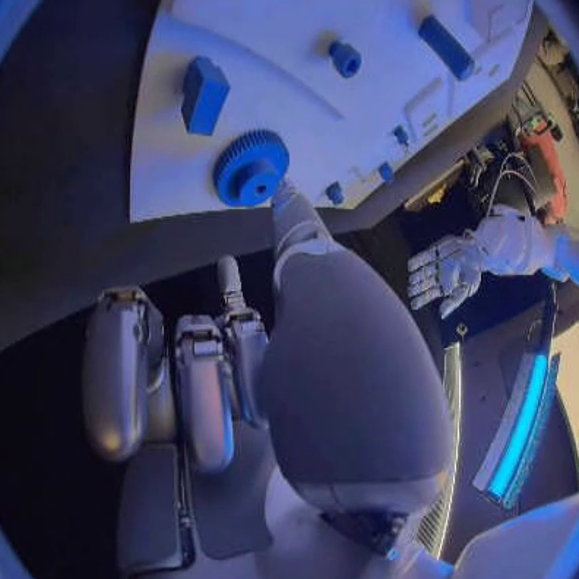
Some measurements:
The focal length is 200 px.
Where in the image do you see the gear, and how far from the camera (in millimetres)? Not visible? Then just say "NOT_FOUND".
x=250, y=168, 125mm

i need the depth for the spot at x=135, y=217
114mm.

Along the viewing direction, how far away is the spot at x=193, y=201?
140mm.

